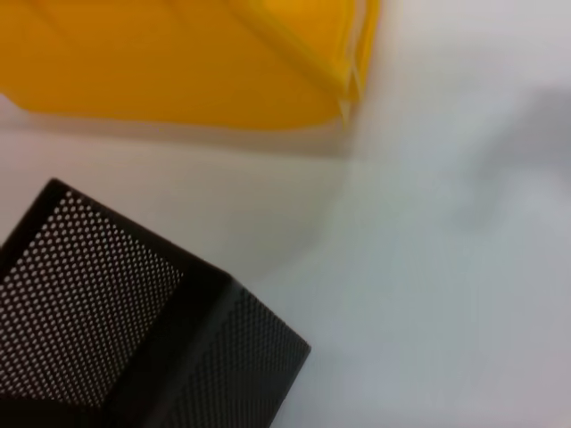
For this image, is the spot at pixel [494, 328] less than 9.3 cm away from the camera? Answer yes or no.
No.
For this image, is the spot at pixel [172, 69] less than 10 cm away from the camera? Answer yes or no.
No.
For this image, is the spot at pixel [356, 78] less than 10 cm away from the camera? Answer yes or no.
No.
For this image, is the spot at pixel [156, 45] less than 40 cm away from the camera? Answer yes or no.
Yes.
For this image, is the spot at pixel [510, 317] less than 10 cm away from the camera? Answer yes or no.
No.
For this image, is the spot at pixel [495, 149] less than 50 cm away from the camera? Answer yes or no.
Yes.
